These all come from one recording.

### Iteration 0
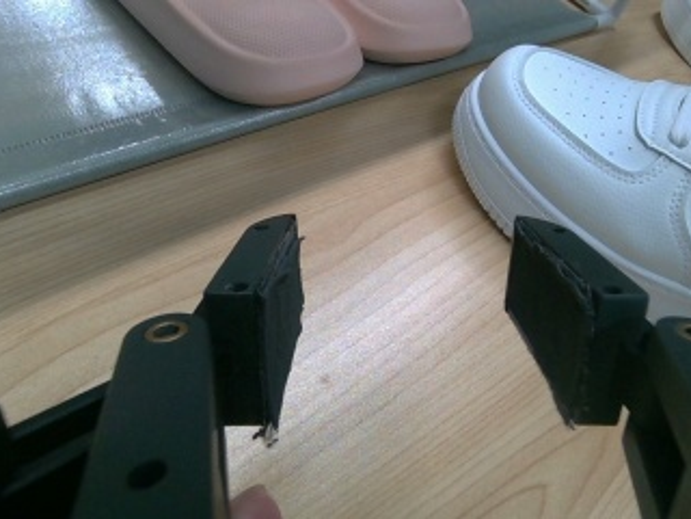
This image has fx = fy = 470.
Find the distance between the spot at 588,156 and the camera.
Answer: 18.9 cm from the camera.

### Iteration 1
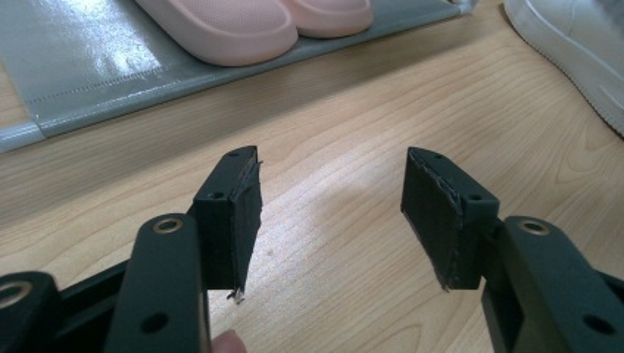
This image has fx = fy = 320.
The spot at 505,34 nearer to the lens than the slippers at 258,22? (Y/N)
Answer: N.
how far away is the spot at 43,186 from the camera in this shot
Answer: 16.2 cm from the camera.
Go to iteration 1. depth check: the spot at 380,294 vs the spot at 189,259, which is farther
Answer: Looks like the spot at 380,294.
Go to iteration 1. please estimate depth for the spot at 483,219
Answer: I'd say 7.8 cm.
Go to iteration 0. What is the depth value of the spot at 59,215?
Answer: Depth: 19.0 cm.
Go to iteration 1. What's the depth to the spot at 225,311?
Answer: The depth is 14.9 cm.
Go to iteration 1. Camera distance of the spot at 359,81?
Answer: 26.9 cm, roughly.
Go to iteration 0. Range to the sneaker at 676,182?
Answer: I'd say 17.6 cm.
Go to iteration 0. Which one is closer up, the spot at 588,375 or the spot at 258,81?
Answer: The spot at 588,375 is closer to the camera.
